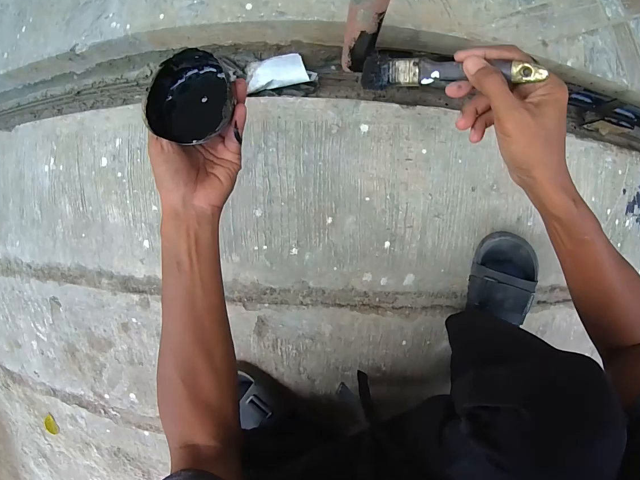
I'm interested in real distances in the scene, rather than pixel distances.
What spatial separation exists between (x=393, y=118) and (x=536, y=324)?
0.453 m

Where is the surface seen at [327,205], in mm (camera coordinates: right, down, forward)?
(11, -50, 509)

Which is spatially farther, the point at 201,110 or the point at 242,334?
the point at 242,334

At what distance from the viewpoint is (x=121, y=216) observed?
514 mm

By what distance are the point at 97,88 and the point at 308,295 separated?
581mm

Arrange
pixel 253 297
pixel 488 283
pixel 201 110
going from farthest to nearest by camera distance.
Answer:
pixel 253 297
pixel 488 283
pixel 201 110

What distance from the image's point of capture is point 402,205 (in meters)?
0.506

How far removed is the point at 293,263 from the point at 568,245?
38.4 centimetres

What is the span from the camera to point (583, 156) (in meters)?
0.476

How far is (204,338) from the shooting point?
29.5 cm

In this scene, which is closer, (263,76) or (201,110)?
(201,110)

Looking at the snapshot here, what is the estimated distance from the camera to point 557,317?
0.544m

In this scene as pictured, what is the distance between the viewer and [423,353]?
563 millimetres

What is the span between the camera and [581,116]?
1.791ft

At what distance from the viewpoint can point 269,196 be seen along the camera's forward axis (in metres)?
0.508

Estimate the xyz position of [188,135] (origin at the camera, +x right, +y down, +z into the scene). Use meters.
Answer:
(-0.130, -0.100, 0.312)

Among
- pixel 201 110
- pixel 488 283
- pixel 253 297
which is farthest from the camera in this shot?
pixel 253 297

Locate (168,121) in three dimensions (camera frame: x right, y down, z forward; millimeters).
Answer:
(-156, -117, 315)

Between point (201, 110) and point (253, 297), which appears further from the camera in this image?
point (253, 297)

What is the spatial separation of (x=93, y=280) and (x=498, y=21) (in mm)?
829

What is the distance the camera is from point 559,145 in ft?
0.676

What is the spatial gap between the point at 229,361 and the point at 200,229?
0.128 metres

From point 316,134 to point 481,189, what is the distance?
0.267 meters
